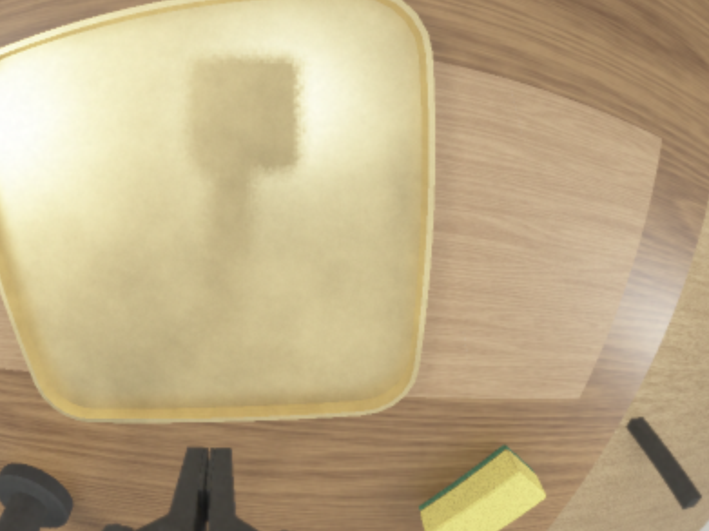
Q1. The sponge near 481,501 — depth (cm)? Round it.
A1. 34

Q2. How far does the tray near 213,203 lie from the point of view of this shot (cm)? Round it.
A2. 24

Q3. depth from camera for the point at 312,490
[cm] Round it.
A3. 35

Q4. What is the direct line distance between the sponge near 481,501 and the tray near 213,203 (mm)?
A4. 329

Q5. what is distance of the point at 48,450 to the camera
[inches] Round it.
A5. 12

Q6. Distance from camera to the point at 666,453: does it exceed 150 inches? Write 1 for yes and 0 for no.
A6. 0

